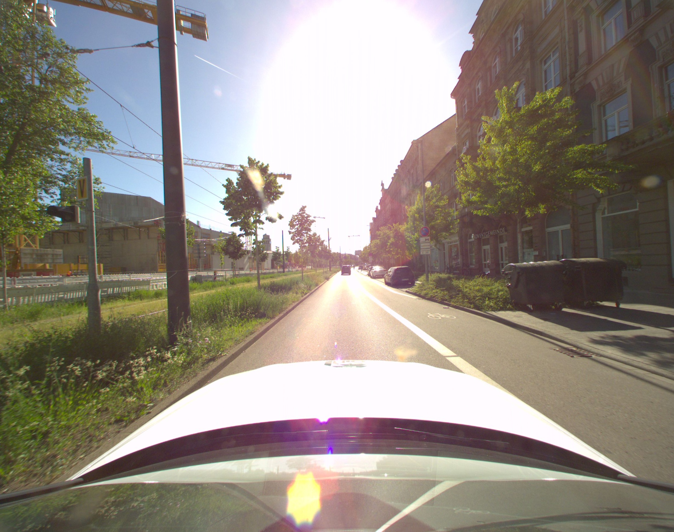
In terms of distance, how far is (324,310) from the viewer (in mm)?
8939

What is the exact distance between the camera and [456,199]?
11035mm

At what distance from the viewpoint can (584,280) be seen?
7.14m

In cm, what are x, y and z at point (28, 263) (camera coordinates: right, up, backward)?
(-3406, 17, -2746)

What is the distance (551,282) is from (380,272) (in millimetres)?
23668

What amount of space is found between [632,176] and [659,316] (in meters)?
6.24

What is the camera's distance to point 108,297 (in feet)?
48.3

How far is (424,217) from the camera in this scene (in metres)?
18.7

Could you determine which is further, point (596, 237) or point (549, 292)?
point (596, 237)

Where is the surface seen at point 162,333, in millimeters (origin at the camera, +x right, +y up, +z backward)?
(-2982, -1136, -4194)

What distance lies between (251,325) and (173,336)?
1.89 metres

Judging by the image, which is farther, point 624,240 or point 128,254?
point 128,254

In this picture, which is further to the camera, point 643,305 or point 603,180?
point 603,180

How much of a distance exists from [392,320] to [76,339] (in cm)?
647

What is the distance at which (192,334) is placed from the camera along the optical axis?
4366 mm

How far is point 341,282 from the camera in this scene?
24.1 metres

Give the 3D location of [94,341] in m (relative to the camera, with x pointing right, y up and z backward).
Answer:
(-3.67, -1.13, -3.75)

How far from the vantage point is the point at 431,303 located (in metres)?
10.3

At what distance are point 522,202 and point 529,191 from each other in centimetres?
71

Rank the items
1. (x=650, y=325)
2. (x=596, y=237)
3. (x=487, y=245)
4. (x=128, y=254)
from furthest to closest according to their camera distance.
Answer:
(x=128, y=254) → (x=487, y=245) → (x=596, y=237) → (x=650, y=325)

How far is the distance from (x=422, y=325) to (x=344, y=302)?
15.7ft

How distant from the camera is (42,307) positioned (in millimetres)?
9374

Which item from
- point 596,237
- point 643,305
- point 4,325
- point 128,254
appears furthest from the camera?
point 128,254
